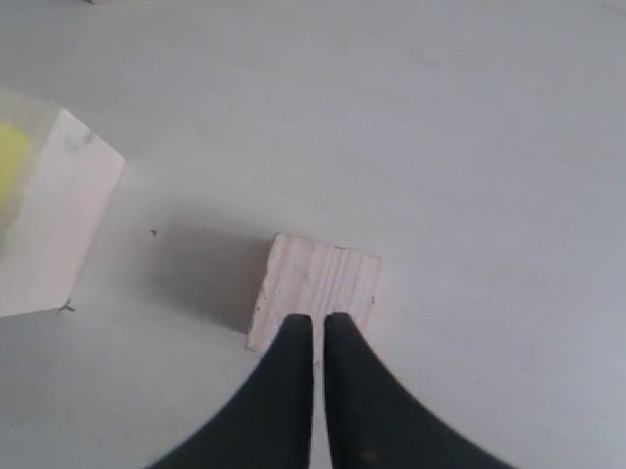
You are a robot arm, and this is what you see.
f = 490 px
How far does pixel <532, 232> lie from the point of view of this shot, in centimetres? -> 27.2 cm
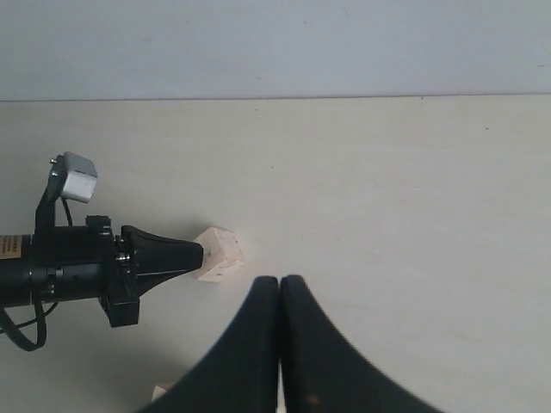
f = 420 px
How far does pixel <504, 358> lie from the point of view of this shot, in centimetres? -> 31.3 cm
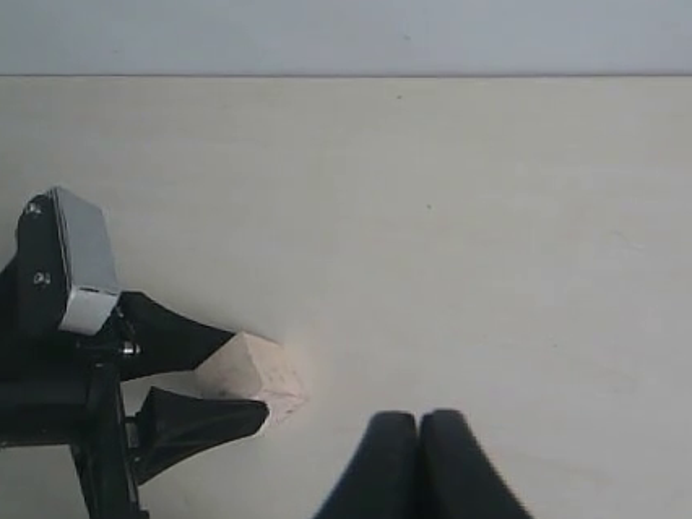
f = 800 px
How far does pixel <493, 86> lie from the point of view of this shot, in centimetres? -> 45.2 cm
